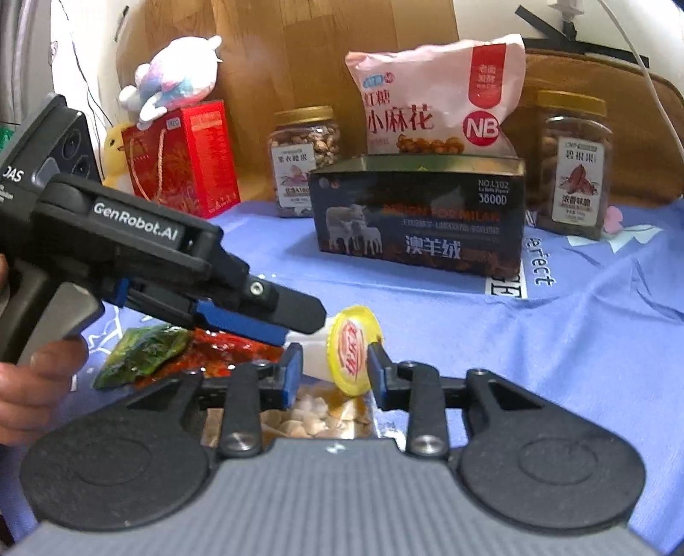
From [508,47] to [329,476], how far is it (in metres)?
0.428

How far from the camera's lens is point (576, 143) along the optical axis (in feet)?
0.812

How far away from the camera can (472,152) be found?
0.320 m

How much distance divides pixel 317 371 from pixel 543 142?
341 millimetres

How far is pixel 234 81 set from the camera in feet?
1.558

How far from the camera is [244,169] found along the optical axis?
1.838 feet

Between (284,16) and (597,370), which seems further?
(284,16)

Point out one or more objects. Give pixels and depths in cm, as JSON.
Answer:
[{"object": "red packet", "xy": [231, 351], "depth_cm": 19.5}, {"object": "dark sheep-printed box", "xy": [421, 214], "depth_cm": 25.6}, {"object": "yellow foil lid", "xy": [353, 349], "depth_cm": 13.7}, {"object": "green packet", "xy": [143, 355], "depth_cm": 19.5}]

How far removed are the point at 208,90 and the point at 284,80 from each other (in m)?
0.133

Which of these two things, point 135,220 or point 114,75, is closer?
point 135,220

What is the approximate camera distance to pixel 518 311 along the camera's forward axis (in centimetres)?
19.6

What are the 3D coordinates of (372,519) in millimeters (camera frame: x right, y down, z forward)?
(6, 37, 39)

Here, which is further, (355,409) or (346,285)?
(346,285)

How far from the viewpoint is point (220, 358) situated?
19.0 centimetres

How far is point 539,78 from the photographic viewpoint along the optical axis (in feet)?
0.956

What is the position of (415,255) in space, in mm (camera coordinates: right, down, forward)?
(71, -19, 278)

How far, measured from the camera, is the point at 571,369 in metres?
0.141

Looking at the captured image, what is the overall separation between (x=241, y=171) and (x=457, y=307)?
0.490 metres
